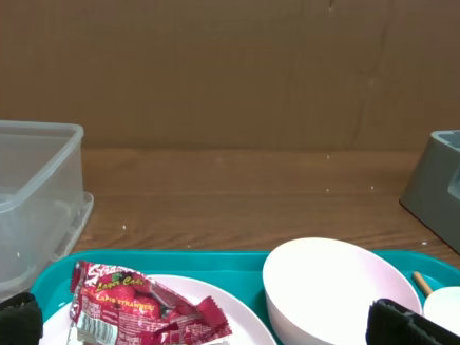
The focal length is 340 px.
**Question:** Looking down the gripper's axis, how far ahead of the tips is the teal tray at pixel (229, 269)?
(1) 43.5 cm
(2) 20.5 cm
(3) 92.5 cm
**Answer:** (2) 20.5 cm

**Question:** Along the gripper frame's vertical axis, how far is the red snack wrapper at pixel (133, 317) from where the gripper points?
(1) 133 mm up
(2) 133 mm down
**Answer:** (2) 133 mm down

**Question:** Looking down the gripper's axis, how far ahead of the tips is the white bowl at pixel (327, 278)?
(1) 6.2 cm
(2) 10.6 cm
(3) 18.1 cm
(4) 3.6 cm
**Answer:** (3) 18.1 cm

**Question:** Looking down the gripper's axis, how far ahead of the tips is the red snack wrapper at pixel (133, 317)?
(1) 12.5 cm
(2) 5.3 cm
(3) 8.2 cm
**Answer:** (1) 12.5 cm

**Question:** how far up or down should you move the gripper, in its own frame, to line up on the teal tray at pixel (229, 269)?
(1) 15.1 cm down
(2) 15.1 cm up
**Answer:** (1) 15.1 cm down

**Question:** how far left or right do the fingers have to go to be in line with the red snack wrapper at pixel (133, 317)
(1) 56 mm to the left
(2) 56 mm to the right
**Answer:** (1) 56 mm to the left

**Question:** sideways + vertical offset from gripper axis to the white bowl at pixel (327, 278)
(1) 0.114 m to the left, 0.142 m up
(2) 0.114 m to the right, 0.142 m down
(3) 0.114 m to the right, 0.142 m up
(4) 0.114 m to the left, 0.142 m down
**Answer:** (2) 0.114 m to the right, 0.142 m down

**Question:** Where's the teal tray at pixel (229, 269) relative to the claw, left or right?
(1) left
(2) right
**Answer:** (2) right

